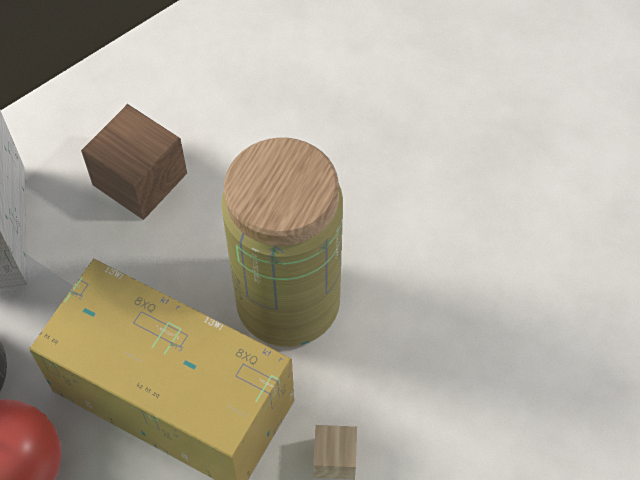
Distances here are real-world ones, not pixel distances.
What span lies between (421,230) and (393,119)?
0.09m

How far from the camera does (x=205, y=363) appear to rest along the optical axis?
667 mm

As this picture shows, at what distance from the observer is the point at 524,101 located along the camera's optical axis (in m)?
0.84

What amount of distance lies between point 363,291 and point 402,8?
0.775 feet

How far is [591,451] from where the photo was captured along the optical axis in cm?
71.6

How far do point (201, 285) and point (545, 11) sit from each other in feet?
1.09

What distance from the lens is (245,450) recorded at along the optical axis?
26.10 inches

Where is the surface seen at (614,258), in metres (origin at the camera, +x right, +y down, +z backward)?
(0.195, 0.012, -0.778)

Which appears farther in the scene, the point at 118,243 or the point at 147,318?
the point at 118,243

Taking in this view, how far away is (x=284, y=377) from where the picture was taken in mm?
673

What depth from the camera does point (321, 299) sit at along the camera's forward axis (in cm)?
69.9

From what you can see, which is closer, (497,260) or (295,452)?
(295,452)

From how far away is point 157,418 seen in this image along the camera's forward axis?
653 millimetres

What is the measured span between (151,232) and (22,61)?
0.64 meters

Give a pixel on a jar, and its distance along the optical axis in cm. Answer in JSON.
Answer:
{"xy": [284, 240], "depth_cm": 62.3}

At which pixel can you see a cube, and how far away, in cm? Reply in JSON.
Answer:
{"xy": [335, 452], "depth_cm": 69.0}

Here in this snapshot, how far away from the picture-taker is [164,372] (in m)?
0.66

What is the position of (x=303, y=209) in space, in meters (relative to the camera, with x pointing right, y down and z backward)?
(-0.009, -0.016, -0.624)

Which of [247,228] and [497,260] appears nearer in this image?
[247,228]
